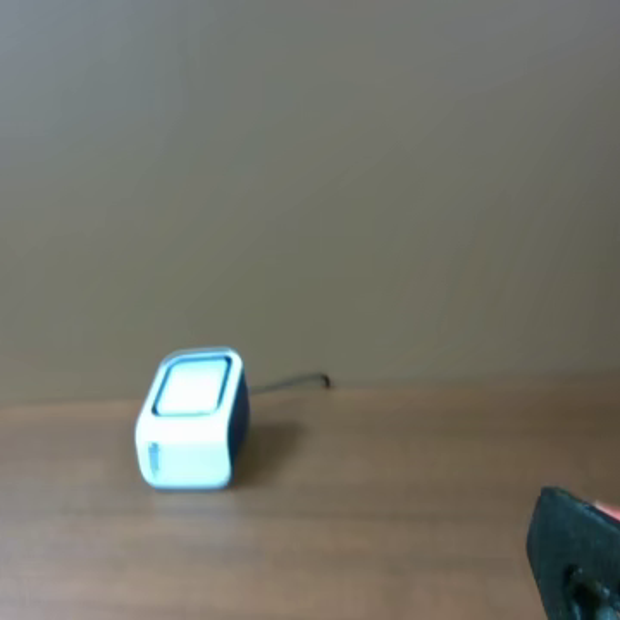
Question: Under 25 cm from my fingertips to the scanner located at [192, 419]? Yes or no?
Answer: No

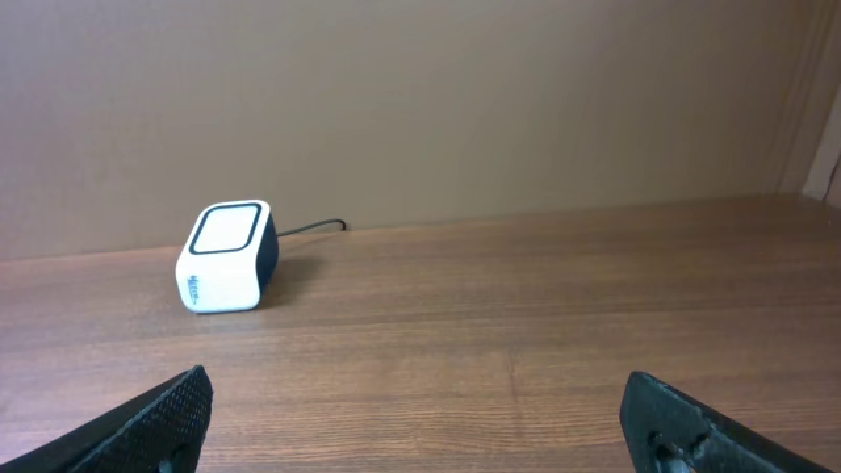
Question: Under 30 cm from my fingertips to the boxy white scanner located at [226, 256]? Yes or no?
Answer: No

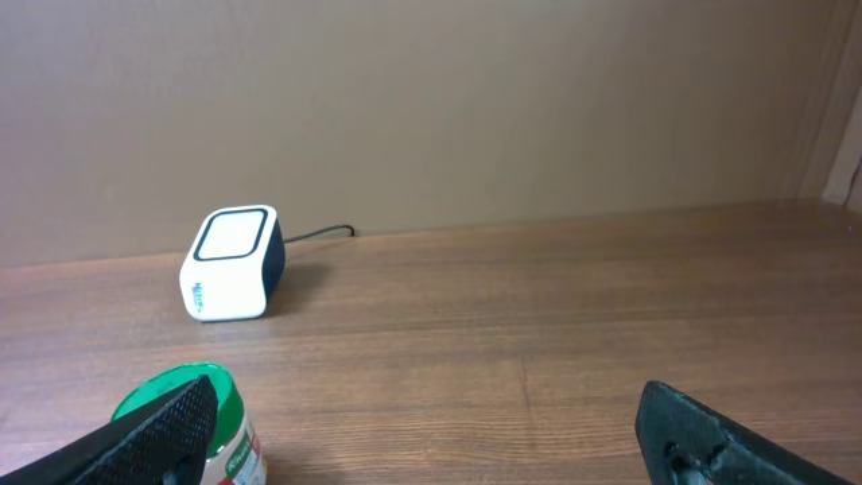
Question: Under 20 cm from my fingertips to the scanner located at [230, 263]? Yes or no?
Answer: No

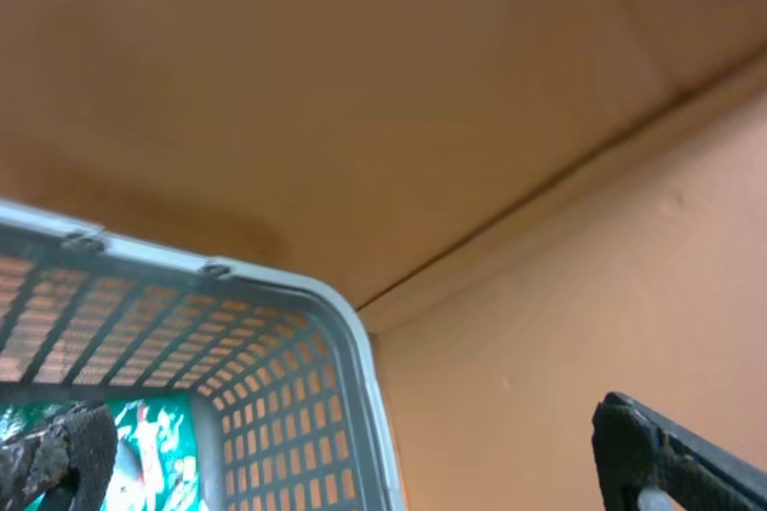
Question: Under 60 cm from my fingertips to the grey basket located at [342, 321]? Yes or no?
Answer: Yes

